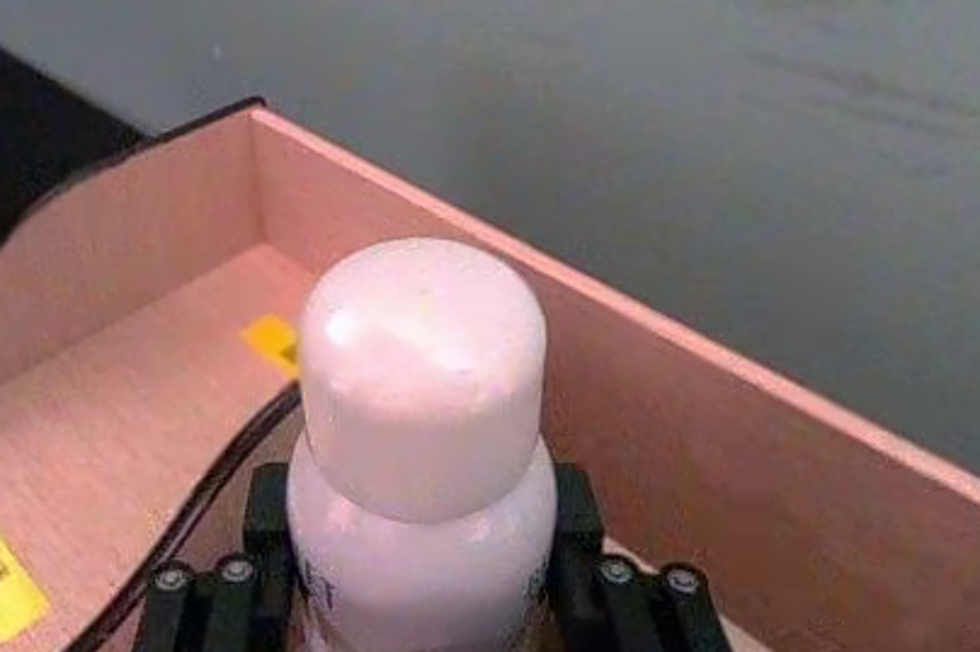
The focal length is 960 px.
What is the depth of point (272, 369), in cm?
29.2
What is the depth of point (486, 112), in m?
0.374
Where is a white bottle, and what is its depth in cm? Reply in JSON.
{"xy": [420, 471], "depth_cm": 12.2}
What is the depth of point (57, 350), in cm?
29.9
